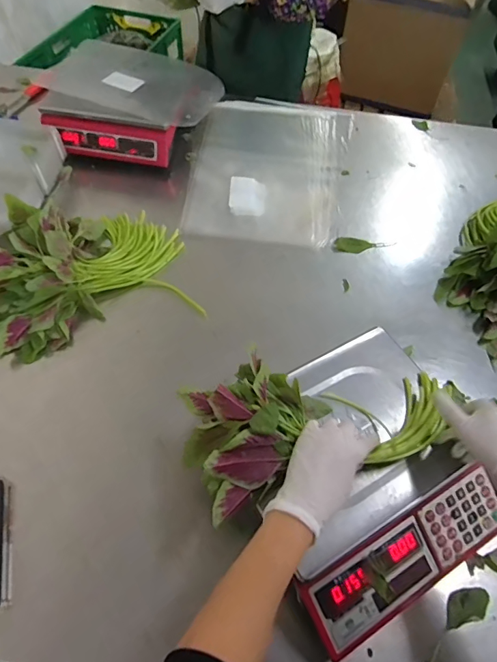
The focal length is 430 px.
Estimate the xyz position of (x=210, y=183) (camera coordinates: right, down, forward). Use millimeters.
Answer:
(-86, -336, 973)

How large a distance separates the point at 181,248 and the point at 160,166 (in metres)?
0.254

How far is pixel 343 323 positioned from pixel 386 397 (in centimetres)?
28.2

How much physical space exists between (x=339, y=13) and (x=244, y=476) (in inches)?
104.55

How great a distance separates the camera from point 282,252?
2.935ft

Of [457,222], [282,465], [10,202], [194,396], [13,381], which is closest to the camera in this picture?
[282,465]

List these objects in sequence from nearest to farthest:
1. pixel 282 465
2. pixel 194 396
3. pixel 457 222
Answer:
pixel 282 465 < pixel 194 396 < pixel 457 222

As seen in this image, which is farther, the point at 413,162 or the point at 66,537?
the point at 413,162

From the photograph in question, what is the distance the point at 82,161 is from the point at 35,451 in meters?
0.693

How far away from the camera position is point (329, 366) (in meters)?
0.612

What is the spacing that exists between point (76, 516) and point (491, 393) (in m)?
0.685

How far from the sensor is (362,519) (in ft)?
1.619

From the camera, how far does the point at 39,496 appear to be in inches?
23.70

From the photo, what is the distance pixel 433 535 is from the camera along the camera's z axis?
1.733 feet

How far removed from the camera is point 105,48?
111.8cm

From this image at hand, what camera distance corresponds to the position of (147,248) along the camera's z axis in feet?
2.775

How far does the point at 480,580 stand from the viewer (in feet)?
1.822

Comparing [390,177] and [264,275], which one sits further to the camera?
[390,177]

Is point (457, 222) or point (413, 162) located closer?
point (457, 222)

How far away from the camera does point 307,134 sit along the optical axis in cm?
112.0

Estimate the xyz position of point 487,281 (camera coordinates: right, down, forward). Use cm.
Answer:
(44.8, -9.3, 79.7)

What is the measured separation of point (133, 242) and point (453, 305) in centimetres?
64.2

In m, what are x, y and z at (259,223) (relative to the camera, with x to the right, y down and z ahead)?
(0.023, -0.234, 0.926)
